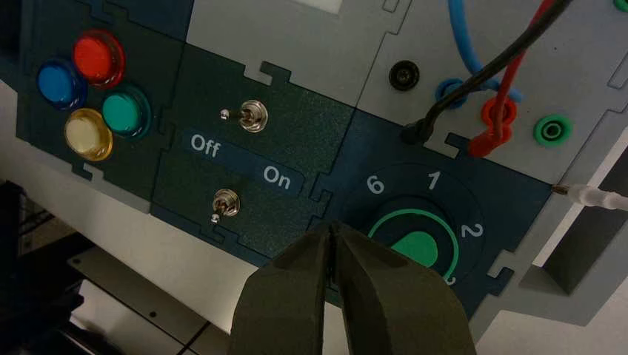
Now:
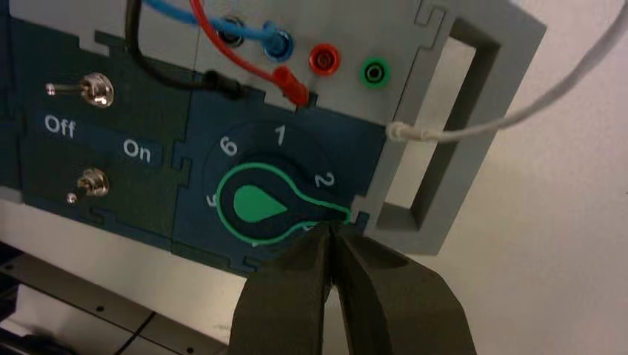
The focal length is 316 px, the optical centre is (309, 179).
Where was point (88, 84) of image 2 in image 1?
[247, 111]
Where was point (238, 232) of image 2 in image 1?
hidden
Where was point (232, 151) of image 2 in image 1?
[378, 189]
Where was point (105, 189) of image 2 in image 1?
[235, 211]
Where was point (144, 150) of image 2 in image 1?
[284, 178]
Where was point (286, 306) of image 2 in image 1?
on the gripper
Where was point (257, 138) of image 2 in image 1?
[407, 180]
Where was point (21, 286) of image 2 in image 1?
[84, 282]
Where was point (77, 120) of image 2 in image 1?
[223, 141]
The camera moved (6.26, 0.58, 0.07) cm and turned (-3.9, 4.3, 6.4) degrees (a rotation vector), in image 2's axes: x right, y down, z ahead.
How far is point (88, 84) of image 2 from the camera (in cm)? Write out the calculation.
In image 1: (247, 111)
Lens distortion: small
Corrected for the turn = (247, 111) rotated by (3.9, -4.3, -6.4) degrees = (212, 96)
Parallax in x = 212 - 88 = 124 px
Pixels from centre = 212 - 309 = -97 px
Depth = (focal length × move right - pixels from centre × move ahead) / parallax = (316 × 6.26 - (-97) × 0.07) / 124 = (1978.16 - (-6.79)) / 124 = 1984.95 / 124 = 16.0 cm
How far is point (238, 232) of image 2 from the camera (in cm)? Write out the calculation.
In image 1: hidden, so can't triangulate
Estimated depth ≈ 15.5 cm
